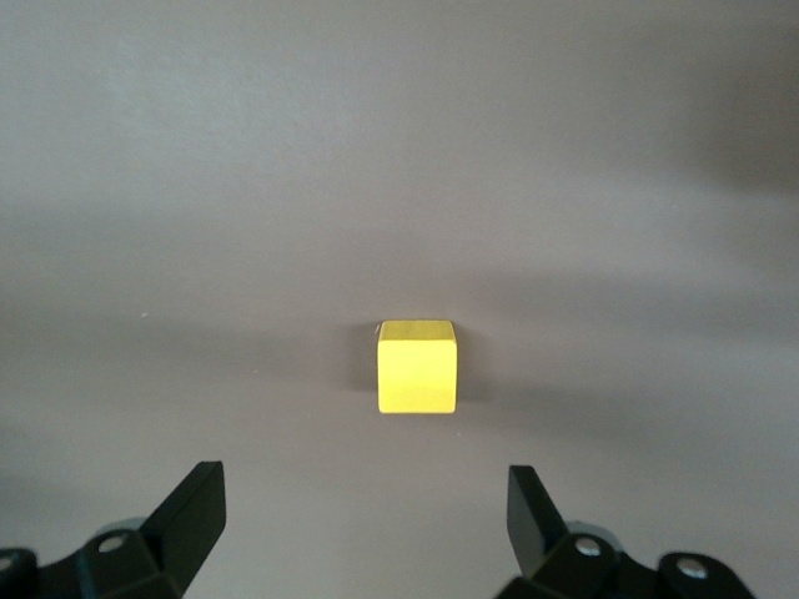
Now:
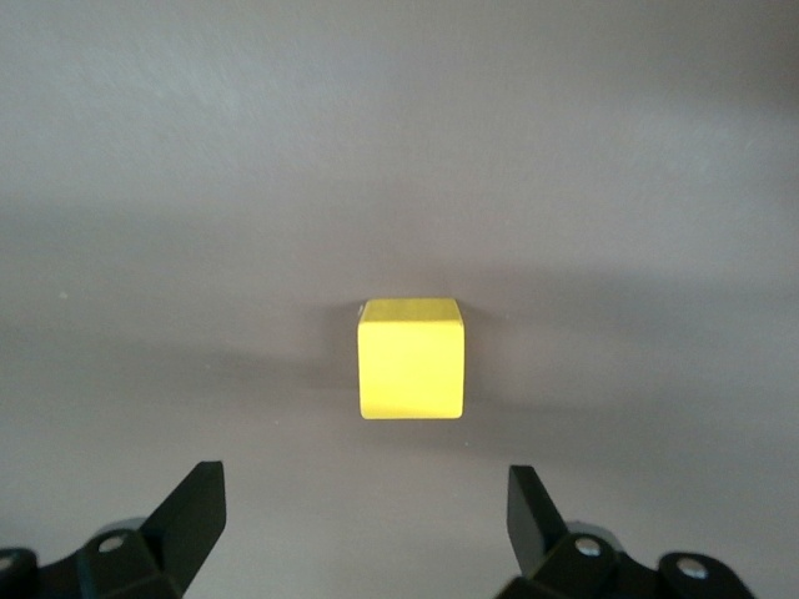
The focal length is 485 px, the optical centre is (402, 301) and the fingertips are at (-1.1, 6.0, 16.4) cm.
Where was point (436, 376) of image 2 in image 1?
[436, 381]
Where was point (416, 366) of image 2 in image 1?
[421, 374]
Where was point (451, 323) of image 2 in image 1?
[447, 341]
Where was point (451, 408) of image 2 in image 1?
[447, 406]
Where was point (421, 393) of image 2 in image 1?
[424, 394]
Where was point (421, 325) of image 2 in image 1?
[425, 342]
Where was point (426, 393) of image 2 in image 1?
[428, 395]
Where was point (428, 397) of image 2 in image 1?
[430, 398]
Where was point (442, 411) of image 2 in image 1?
[440, 408]
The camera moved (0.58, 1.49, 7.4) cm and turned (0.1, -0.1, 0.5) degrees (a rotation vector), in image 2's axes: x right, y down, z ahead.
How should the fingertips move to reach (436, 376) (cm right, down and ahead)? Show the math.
Match in image 1: (436, 381)
Lens distortion: small
Corrected for the turn = (436, 381) rotated by (-0.1, 0.1, -0.5) degrees = (438, 382)
Disparity in y = 382 - 376 = 6 px, too small to triangulate
Depth by eye ≈ 22.8 cm
Right of the camera = (x - centre x) × depth / focal length = (436 - 402) × 22.8 / 485 = 1.6 cm
Down from the camera = (y - centre y) × depth / focal length = (376 - 301) × 22.8 / 485 = 3.5 cm
Offset = (right, down, depth) - fingertips = (1.6, 3.5, 22.8) - (-1.1, 6.0, 16.4) = (2.7, -2.5, 6.4) cm
Is that point where the fingertips would close? no
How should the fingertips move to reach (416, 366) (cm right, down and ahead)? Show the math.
Match in image 1: (421, 374)
Lens distortion: small
Corrected for the turn = (421, 374) rotated by (-0.1, 0.1, -0.5) degrees = (422, 375)
Disparity in y = 375 - 366 = 9 px, too small to triangulate
Depth by eye ≈ 22.7 cm
Right of the camera = (x - centre x) × depth / focal length = (416 - 402) × 22.7 / 485 = 0.7 cm
Down from the camera = (y - centre y) × depth / focal length = (366 - 301) × 22.7 / 485 = 3.0 cm
Offset = (right, down, depth) - fingertips = (0.7, 3.0, 22.7) - (-1.1, 6.0, 16.4) = (1.8, -3.0, 6.3) cm
Is that point where the fingertips would close? no
